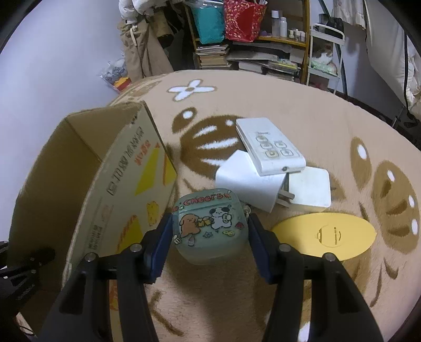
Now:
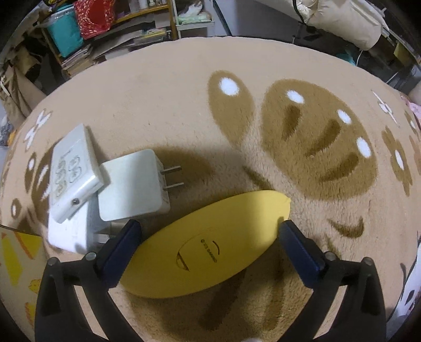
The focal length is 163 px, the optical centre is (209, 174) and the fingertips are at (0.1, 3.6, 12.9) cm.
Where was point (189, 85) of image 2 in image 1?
[340, 138]
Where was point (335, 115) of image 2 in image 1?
[407, 198]
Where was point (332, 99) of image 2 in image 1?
[409, 186]
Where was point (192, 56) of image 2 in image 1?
[341, 116]
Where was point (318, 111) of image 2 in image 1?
[399, 190]
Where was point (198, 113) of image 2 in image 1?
[344, 159]
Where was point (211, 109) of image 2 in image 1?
[351, 160]
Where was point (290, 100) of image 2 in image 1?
[388, 176]
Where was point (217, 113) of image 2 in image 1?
[353, 165]
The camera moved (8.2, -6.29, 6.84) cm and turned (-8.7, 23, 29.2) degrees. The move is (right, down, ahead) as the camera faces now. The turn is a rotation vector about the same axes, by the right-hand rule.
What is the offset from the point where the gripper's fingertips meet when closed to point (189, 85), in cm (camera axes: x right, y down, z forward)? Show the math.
Match in image 1: (340, 138)
Lens distortion: too large to triangulate
Depth ≈ 15.7 cm
Right of the camera ≈ -2.2 cm
Down from the camera ≈ -9.6 cm
From the fingertips = (right, down, depth) - fingertips = (-2.2, -9.6, 15.7) - (0.1, 3.6, 12.9) = (-2.3, -13.2, 2.8) cm
If I closed now, would that point be between the fingertips? no
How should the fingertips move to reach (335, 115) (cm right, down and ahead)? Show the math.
Match in image 1: (407, 198)
Lens distortion: too large to triangulate
Depth ≈ 14.0 cm
Right of the camera ≈ 14.9 cm
Down from the camera ≈ -7.0 cm
From the fingertips = (right, down, depth) - fingertips = (14.9, -7.0, 14.0) - (0.1, 3.6, 12.9) = (14.8, -10.6, 1.1) cm
If I closed now, would that point be between the fingertips? no
